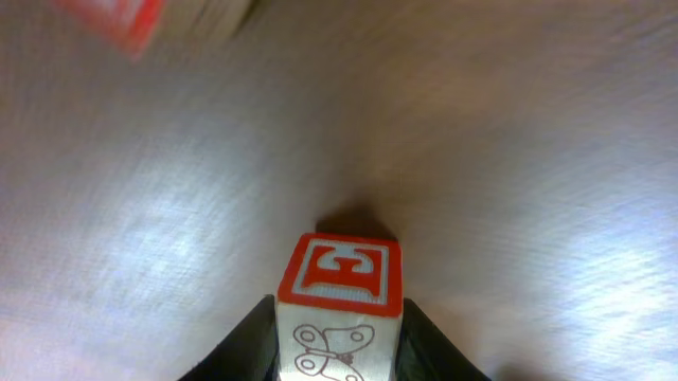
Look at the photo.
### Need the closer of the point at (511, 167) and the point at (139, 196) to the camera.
Should be the point at (511, 167).

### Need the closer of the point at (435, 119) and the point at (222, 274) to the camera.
Should be the point at (435, 119).

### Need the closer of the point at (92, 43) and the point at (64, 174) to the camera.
Should be the point at (92, 43).

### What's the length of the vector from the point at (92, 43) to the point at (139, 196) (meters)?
Somewhere around 0.048 m.

